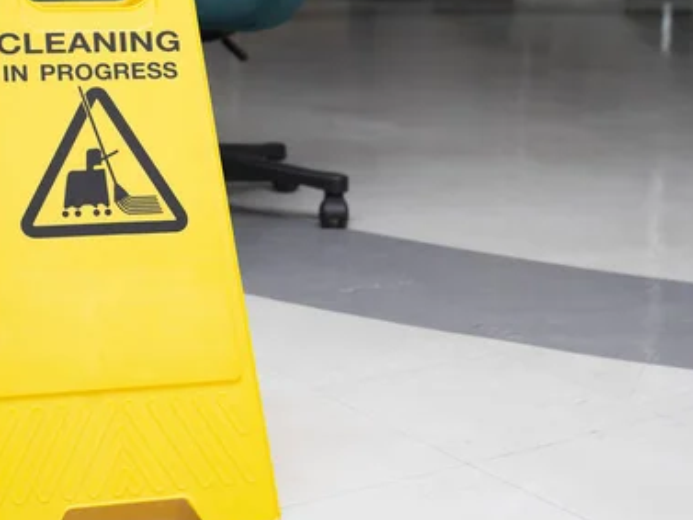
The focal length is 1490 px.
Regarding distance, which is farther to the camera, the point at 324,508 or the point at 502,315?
the point at 502,315

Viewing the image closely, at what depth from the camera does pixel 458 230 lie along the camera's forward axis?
3.08 m

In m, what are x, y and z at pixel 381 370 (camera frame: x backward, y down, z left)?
(-2.14, 0.16, -0.05)

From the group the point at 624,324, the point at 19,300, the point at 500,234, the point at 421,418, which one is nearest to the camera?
the point at 19,300

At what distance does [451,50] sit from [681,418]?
4907 millimetres

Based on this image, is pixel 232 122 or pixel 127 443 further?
pixel 232 122

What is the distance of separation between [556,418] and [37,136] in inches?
30.5

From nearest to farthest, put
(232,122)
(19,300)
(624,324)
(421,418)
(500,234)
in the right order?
(19,300)
(421,418)
(624,324)
(500,234)
(232,122)

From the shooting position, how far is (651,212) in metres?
3.31

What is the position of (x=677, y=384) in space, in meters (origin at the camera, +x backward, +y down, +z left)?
(-2.12, 0.18, -0.47)

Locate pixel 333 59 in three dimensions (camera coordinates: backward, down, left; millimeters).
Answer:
(-6233, -843, 54)

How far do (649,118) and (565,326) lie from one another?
254cm

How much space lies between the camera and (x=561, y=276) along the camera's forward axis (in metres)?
2.71

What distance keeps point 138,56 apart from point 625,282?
4.17 feet

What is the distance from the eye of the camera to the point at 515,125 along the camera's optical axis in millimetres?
4572

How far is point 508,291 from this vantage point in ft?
8.53

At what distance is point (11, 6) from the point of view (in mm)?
1649

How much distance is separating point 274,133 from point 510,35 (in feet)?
11.9

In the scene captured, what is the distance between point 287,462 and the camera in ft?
5.86

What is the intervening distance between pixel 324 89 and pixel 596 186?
1.83 m

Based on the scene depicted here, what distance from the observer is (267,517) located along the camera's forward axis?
63.4 inches

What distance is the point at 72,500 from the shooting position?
157cm

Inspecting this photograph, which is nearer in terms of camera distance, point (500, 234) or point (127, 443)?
point (127, 443)
